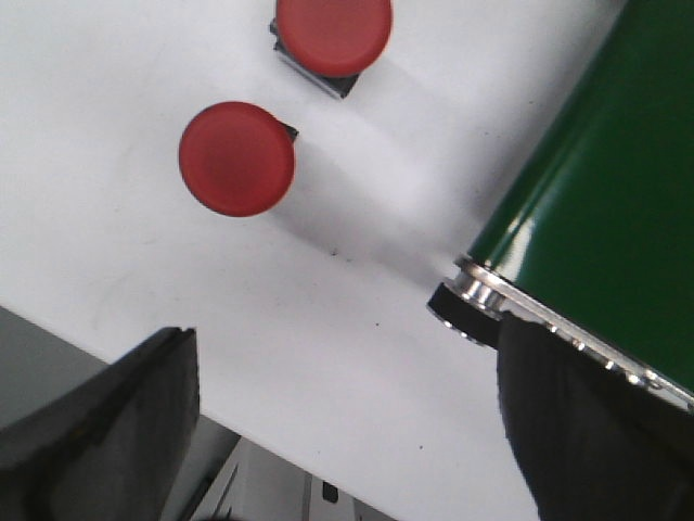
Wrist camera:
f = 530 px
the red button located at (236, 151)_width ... 3.7 cm.
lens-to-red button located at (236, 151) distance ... 17.5 cm.
